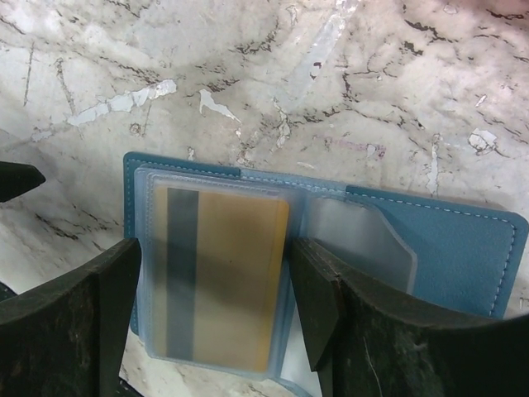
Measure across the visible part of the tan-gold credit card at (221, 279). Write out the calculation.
Actual span ≈ 5.4 cm
Edge pixels: (153, 271), (279, 286)
Apparent span = √((279 − 153)² + (286 − 271)²) = 127 px
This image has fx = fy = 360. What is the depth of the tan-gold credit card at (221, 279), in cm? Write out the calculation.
Distance = focal length × actual span ÷ apparent span = 360 × 5.4 ÷ 127 = 15.3 cm
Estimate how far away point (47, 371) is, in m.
0.073
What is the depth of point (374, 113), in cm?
12.7
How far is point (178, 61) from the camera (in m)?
0.147
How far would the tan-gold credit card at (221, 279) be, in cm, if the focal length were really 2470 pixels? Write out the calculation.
Distance = focal length × actual span ÷ apparent span = 2470 × 5.4 ÷ 127 = 105.0 cm
